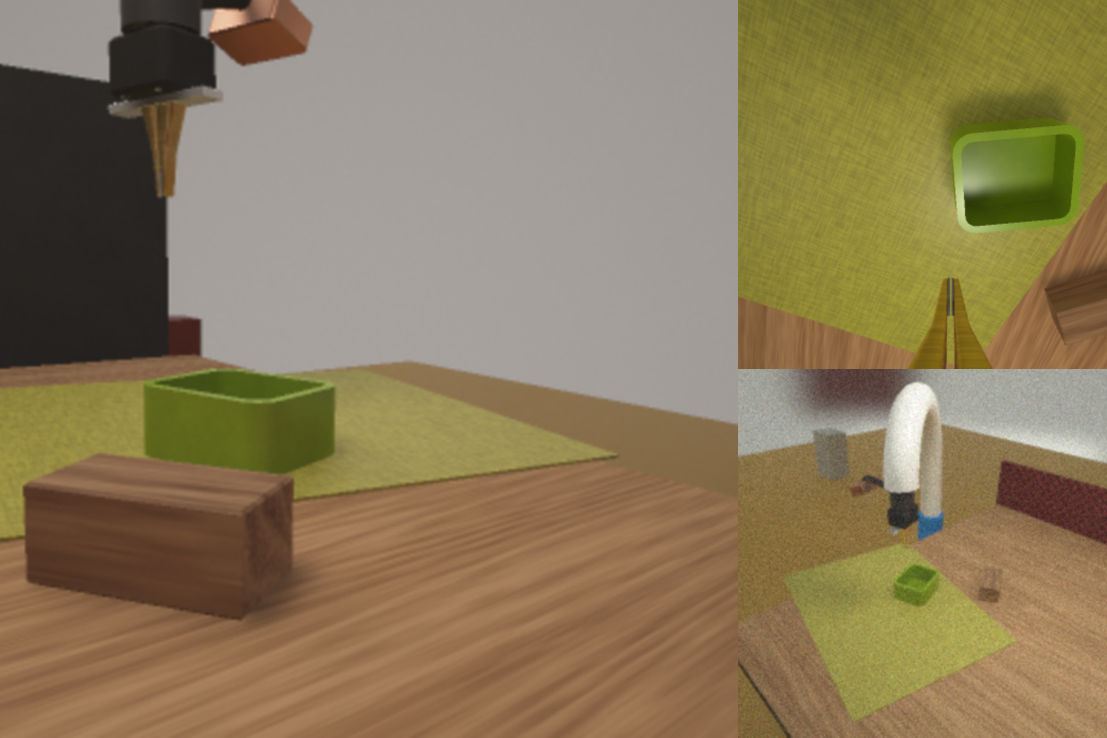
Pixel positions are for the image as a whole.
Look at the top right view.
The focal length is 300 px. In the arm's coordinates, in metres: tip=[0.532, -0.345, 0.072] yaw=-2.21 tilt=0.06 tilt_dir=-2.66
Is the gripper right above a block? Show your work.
Block: pixel (1098, 303)
Going straight down, the gripper lands at: (942, 176)
Error right in the picture: about 0.161 m
Error up in the picture: about -0.126 m
Picture right, in the arm's axes = (cos(yaw), sin(yaw)) = (cos(-2.21), sin(-2.21)) = (-0.597, -0.803)
Picture up, in the arm's axes = (-sin(yaw), cos(yaw)) = (0.803, -0.597)
Move = error right * picture right + error up * picture up = 0.161 * (-0.597, -0.803) + (-0.126) * (0.803, -0.597) = (-0.197, -0.054) m
Target = tip + move = (0.532, -0.345) + (-0.197, -0.054) = (0.335, -0.399) m
Distance to move = sqrt((-0.197)^2 + (-0.054)^2) = 0.204 m
Lined up (within 0.02 m)? 0.204 >= 0.02, so no
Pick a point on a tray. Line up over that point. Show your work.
Tray: pixel (1016, 174)
Going straight down, the gripper lands at: (942, 176)
Error right in the picture: about 0.072 m
Error up in the picture: about 0.002 m
Picture right, in the arm's axes = (cos(yaw), sin(yaw)) = (cos(-2.21), sin(-2.21)) = (-0.597, -0.803)
Picture up, in the arm's axes = (-sin(yaw), cos(yaw)) = (0.803, -0.597)
Move = error right * picture right + error up * picture up = 0.072 * (-0.597, -0.803) + 0.002 * (0.803, -0.597) = (-0.041, -0.059) m
Target = tip + move = (0.532, -0.345) + (-0.041, -0.059) = (0.491, -0.404) m
Distance to move = sqrt((-0.041)^2 + (-0.059)^2) = 0.072 m
Lined up before the move (within 0.02 m)? 0.072 >= 0.02, so no
